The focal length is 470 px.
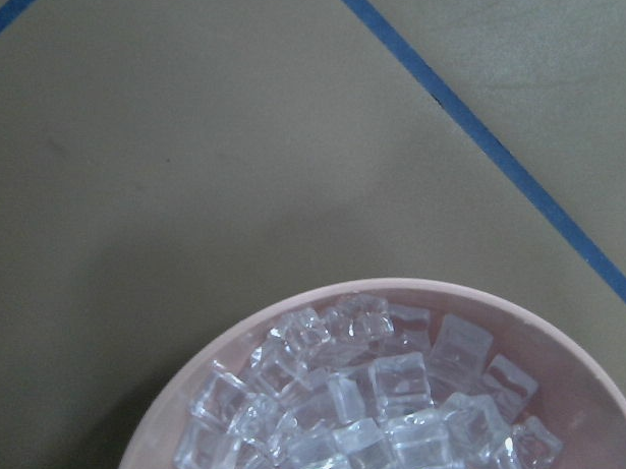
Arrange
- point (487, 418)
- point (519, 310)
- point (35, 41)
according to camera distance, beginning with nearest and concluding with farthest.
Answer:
point (519, 310)
point (487, 418)
point (35, 41)

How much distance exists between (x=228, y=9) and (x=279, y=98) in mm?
55

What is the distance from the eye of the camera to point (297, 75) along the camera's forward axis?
0.256m

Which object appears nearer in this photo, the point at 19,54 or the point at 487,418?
the point at 487,418

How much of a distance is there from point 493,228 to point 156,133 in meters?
0.192

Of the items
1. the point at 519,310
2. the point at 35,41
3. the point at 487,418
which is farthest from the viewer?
the point at 35,41

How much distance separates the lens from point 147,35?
254mm

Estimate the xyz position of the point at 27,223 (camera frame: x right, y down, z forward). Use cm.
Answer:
(-15.5, -0.6, 25.6)

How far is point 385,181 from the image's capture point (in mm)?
259

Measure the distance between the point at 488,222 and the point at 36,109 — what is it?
25.4cm

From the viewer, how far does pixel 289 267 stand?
25.9 cm

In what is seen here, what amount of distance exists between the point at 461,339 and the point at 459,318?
1.0 cm

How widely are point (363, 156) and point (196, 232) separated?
101 millimetres

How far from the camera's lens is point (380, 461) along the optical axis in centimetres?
20.4

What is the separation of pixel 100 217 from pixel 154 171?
3.9 cm

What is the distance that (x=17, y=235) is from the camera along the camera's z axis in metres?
0.256

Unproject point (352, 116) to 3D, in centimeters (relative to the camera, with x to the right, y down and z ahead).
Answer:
(2.2, -6.5, 25.7)

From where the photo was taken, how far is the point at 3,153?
0.254 m

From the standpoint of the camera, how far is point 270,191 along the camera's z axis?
0.846ft

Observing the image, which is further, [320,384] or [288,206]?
[288,206]

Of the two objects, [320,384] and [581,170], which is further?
[581,170]

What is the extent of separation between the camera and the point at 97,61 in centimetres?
25.4

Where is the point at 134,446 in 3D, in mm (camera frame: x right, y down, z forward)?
(-61, 73, 161)
